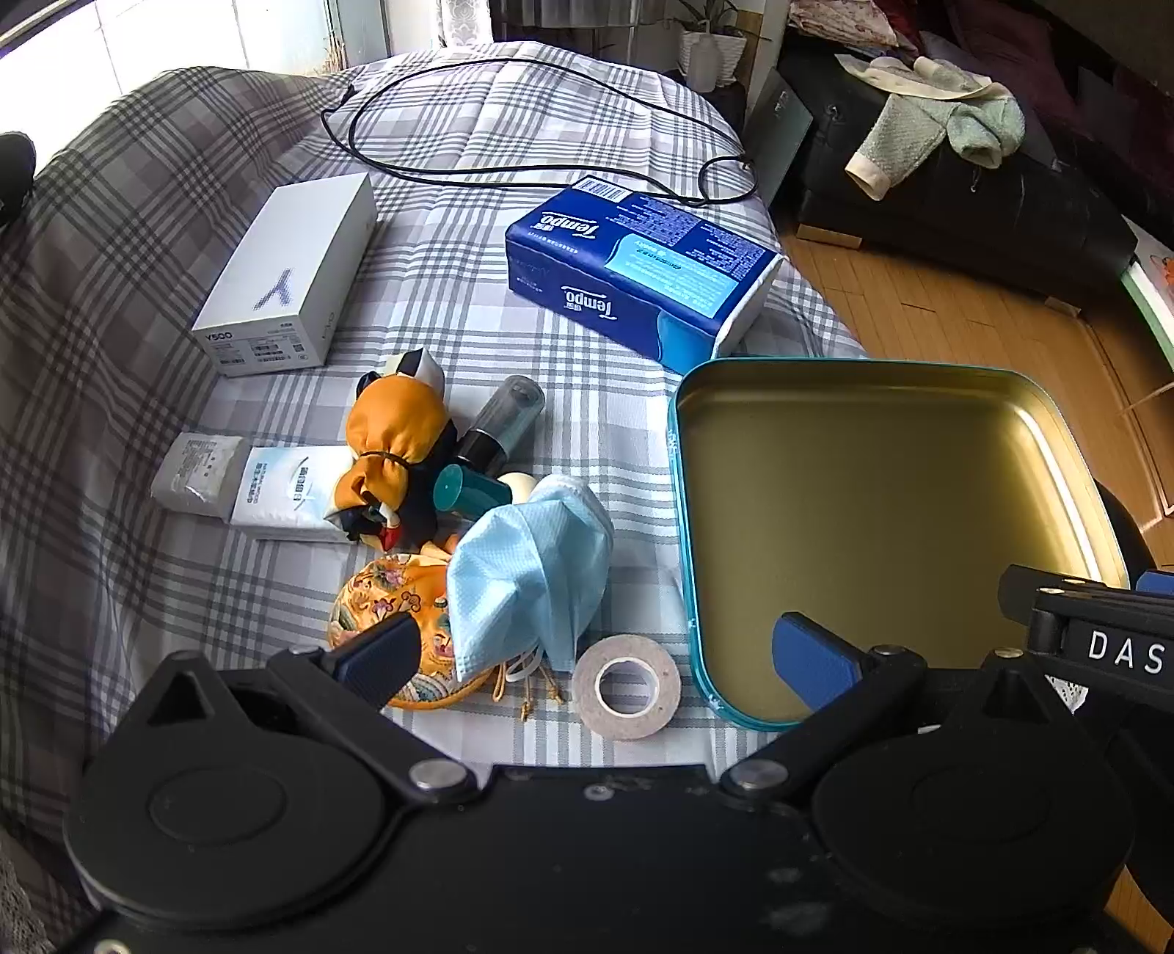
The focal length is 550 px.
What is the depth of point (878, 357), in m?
0.910
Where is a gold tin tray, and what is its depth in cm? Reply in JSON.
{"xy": [870, 498], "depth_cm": 30.3}
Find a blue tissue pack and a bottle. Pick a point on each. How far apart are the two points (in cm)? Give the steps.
Blue tissue pack: pixel (617, 260), depth ≈ 31.2 cm
Bottle: pixel (515, 405), depth ≈ 29.7 cm
Offset in the image plane ≈ 10.8 cm
Depth offset = 31.2 - 29.7 = 1.5 cm
Total distance = √(offset in the image plane² + depth offset²) = √(10.8² + 1.5²) = 10.9 cm
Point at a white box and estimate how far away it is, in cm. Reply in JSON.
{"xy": [271, 310], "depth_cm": 29.7}
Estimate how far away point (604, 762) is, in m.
0.235
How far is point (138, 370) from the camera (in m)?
0.270
